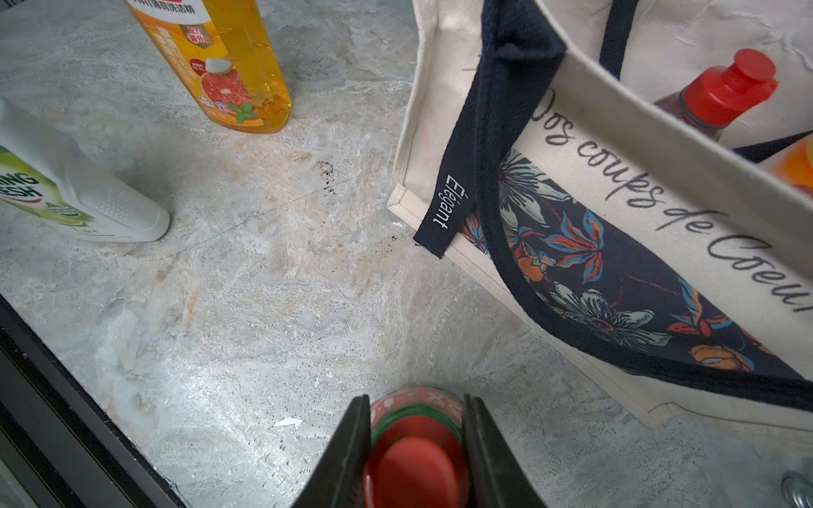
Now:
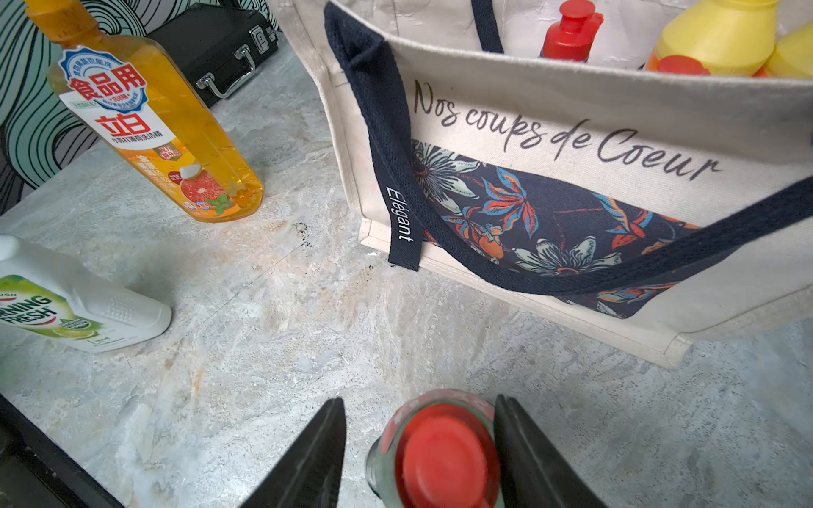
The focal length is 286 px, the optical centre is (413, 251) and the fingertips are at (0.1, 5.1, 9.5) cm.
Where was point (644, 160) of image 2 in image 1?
[757, 273]
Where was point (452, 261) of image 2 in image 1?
[485, 265]
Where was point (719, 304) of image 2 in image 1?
[733, 404]
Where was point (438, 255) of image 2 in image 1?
[468, 250]
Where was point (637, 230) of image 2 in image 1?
[704, 328]
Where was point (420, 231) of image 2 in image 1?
[459, 223]
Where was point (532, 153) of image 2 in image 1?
[634, 214]
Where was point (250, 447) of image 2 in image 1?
[240, 387]
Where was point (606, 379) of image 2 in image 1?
[590, 419]
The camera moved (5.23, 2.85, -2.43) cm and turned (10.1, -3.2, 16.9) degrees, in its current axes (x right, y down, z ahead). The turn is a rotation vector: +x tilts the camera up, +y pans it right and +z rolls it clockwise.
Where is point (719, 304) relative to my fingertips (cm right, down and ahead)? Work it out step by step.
Same point in image 1: (733, 404)
Lens distortion: small
Without the rotation = (733, 404) rotated by (-10.1, 3.2, -16.9) degrees = (849, 365)
Disparity in x = 849 − 719 = 130 px
Pixels from centre = 849 − 413 = 436 px
Depth = (focal length × move right − pixels from centre × move ahead) / disparity = (286 × 5.23 − 436 × (-2.43)) / 130 = (1495.78 − (-1059.48)) / 130 = 2555.26 / 130 = 19.7 cm
Right of the camera ≈ 21.1 cm
Down from the camera ≈ 3.4 cm
From the fingertips = (right, down, depth) − fingertips = (21.1, 3.4, 19.7) − (0.1, 5.1, 9.5) = (21.0, -1.7, 10.2) cm
Would the fingertips close on that exact spot? no
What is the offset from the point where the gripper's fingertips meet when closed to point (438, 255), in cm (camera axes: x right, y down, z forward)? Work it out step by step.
Same point in image 1: (468, 250)
Lens distortion: small
Without the rotation = (468, 250) rotated by (-10.1, 3.2, -16.9) degrees = (490, 282)
Disparity in x = 490 − 438 = 52 px
Pixels from centre = 490 − 413 = 77 px
Depth = (focal length × move right − pixels from centre × move ahead) / disparity = (286 × 5.23 − 77 × (-2.43)) / 52 = (1495.78 − (-187.11)) / 52 = 1682.89 / 52 = 32.4 cm
Right of the camera = (x − centre x) × depth / focal length = (438 − 413) × 32.4 / 286 = 2.8 cm
Down from the camera = (y − centre y) × depth / focal length = (255 − 251) × 32.4 / 286 = 0.5 cm
From the fingertips = (right, down, depth) − fingertips = (2.8, 0.5, 32.4) − (0.1, 5.1, 9.5) = (2.7, -4.6, 22.9) cm
Would the fingertips close on that exact spot? no
